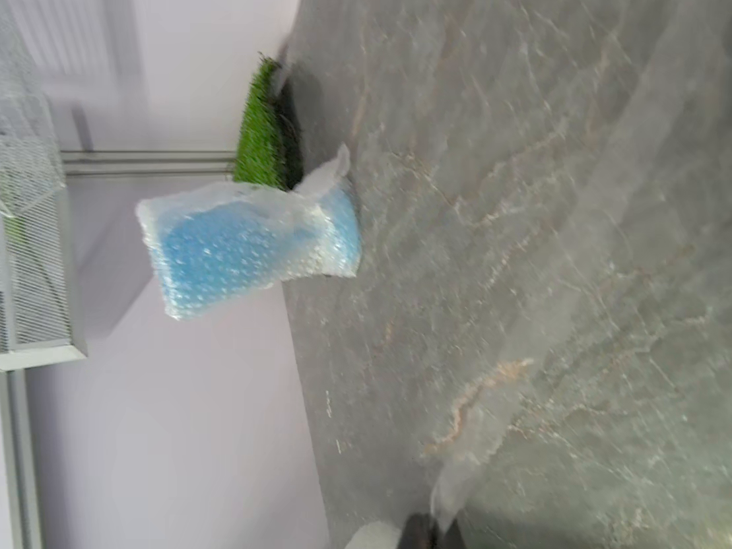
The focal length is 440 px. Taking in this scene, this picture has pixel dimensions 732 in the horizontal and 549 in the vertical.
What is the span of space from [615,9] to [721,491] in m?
0.18

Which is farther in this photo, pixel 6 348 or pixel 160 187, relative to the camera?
pixel 160 187

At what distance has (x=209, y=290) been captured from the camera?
1.246 ft

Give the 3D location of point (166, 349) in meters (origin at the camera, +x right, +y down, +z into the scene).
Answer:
(-0.320, 0.116, 0.776)

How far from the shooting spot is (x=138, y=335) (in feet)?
2.53

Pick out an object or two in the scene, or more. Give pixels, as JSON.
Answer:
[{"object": "clear strip", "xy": [579, 261]}]

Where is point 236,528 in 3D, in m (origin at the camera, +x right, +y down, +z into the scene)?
(-0.203, 0.381, 0.735)

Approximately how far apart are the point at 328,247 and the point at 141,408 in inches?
19.46

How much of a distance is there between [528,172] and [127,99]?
652mm

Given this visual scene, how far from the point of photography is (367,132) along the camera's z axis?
39.4 cm

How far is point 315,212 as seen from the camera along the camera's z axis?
1.365 feet

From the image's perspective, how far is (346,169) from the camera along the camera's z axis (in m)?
0.42

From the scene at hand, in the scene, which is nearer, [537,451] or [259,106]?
[537,451]

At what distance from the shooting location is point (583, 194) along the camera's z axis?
19.0 cm

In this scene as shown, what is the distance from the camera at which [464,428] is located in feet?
0.99

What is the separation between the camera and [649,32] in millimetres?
155

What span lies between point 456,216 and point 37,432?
0.72m

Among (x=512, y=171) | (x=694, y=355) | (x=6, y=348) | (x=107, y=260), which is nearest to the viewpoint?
(x=694, y=355)
